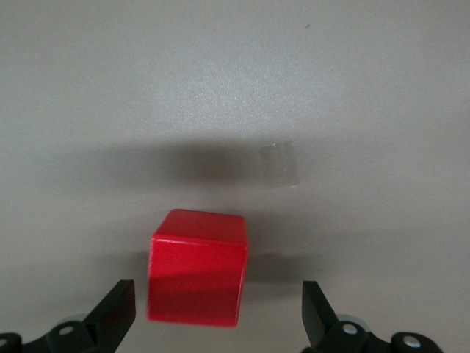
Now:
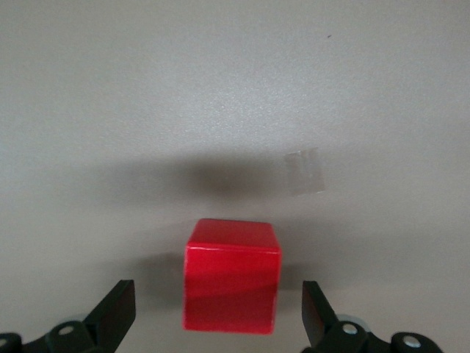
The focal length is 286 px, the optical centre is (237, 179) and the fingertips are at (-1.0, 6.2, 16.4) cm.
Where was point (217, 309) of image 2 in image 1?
[181, 301]
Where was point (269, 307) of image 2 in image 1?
[234, 301]
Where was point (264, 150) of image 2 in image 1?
[238, 142]
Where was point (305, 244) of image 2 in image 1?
[278, 238]
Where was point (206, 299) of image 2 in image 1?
[171, 292]
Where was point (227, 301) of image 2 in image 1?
[191, 294]
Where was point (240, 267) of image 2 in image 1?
[205, 261]
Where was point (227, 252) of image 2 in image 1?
[193, 246]
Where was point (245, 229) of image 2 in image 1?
[216, 221]
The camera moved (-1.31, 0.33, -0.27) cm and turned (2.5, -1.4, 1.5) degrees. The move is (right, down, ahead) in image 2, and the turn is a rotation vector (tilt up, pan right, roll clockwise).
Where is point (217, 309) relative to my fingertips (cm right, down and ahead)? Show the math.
Same point in image 1: (181, 301)
Lens distortion: small
Corrected for the turn = (181, 301) rotated by (-2.5, 1.4, -1.5) degrees = (191, 317)
Disparity in x = 191 - 217 = -26 px
Pixels from centre = 191 - 237 = -46 px
Depth = (focal length · move right - pixels from centre · move ahead) / disparity = (286 · (-1.31) - (-46) · (-0.27)) / (-26) = (-374.66 - 12.42) / (-26) = -387.08 / (-26) = 14.9 cm
Right of the camera = (x - centre x) · depth / focal length = (217 - 237) · 14.9 / 286 = -1.0 cm
Down from the camera = (y - centre y) · depth / focal length = (309 - 179) · 14.9 / 286 = 6.8 cm
Offset = (right, down, depth) - fingertips = (-1.0, 6.8, 14.9) - (-1.0, 6.2, 16.4) = (0.0, 0.6, -1.5) cm
Is that point where the fingertips would close? yes
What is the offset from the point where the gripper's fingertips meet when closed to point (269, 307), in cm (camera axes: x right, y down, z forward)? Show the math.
Same point in image 1: (234, 301)
Lens distortion: small
Corrected for the turn = (234, 301) rotated by (-2.5, 1.4, -1.5) degrees = (244, 316)
Disparity in x = 244 - 269 = -25 px
Pixels from centre = 244 - 237 = 7 px
Depth = (focal length · move right - pixels from centre · move ahead) / disparity = (286 · (-1.31) - 7 · (-0.27)) / (-25) = (-374.66 - (-1.89)) / (-25) = -372.77 / (-25) = 14.9 cm
Right of the camera = (x - centre x) · depth / focal length = (269 - 237) · 14.9 / 286 = 1.7 cm
Down from the camera = (y - centre y) · depth / focal length = (307 - 179) · 14.9 / 286 = 6.7 cm
Offset = (right, down, depth) - fingertips = (1.7, 6.7, 14.9) - (-1.0, 6.2, 16.4) = (2.7, 0.5, -1.5) cm
Is that point where the fingertips would close? maybe
